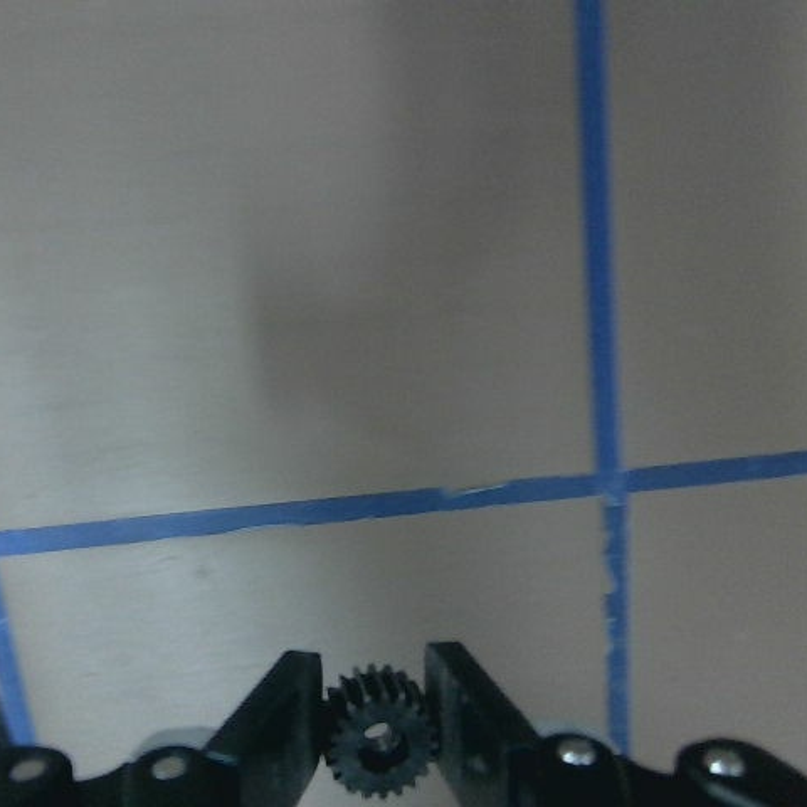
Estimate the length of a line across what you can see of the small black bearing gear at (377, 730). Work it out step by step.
True size ≈ 1.7 cm
Edge pixels: (329, 728), (435, 734)
Size in pixels = √((435 - 329)² + (734 - 728)²) = 106 px
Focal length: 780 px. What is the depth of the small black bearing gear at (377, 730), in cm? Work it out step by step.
Depth = focal length × true size / size in pixels = 780 × 1.7 / 106 = 12.5 cm
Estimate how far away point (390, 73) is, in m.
0.259
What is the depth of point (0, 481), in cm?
28.7
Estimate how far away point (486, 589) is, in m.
0.308
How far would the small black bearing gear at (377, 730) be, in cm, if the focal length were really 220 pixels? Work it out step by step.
Depth = focal length × true size / size in pixels = 220 × 1.7 / 106 = 3.5 cm
